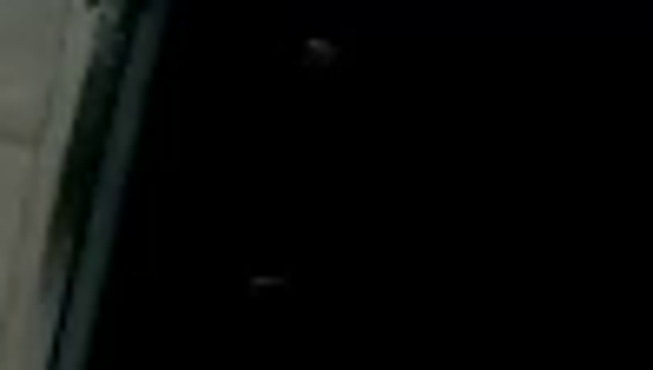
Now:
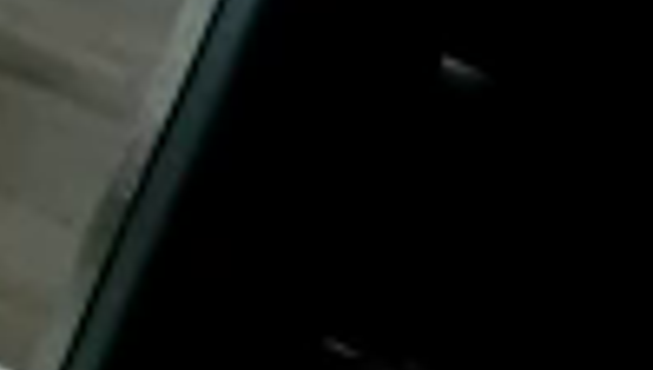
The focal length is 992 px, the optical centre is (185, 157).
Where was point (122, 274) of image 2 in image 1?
moved
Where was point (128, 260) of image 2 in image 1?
moved
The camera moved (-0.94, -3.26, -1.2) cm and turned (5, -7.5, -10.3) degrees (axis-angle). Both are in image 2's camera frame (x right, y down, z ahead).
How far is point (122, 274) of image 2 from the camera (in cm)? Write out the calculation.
Same point in image 1: it moved, so can't triangulate
Estimated depth: about 21.1 cm
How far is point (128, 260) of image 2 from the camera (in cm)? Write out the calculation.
Same point in image 1: it moved, so can't triangulate
Estimated depth: about 21.1 cm
